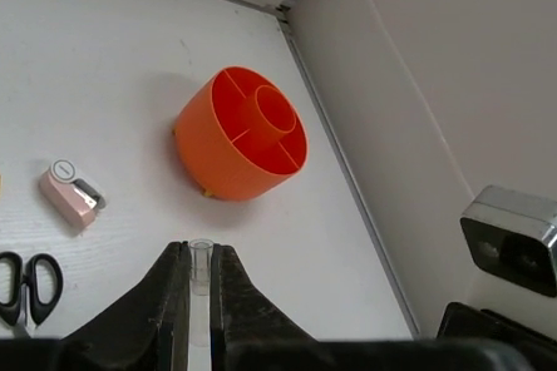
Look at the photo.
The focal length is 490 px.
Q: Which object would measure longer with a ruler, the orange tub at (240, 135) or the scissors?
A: The orange tub
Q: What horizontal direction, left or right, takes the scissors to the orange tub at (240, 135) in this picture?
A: Right
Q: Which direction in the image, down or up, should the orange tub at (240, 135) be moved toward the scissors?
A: Down
